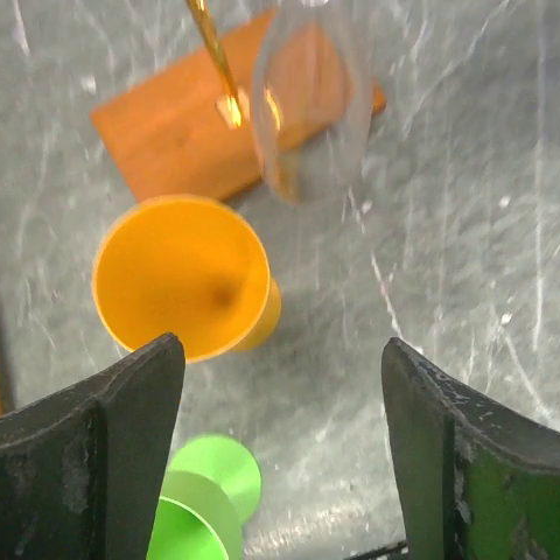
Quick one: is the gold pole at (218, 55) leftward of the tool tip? yes
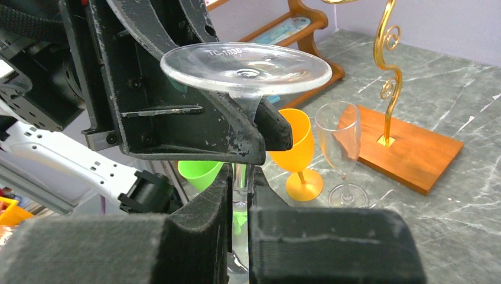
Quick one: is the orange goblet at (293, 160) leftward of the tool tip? no
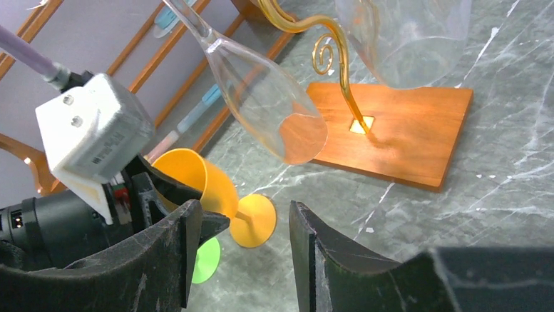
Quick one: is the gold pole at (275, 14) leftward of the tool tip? no
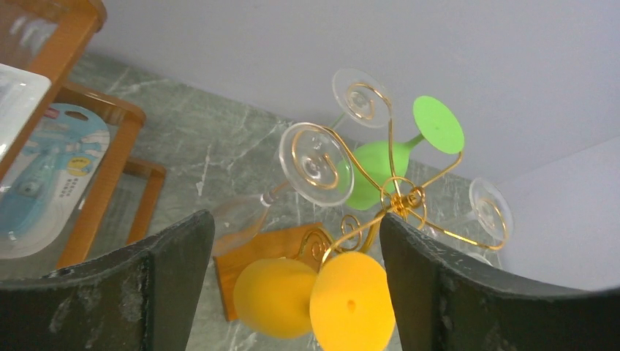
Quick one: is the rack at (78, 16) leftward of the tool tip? yes
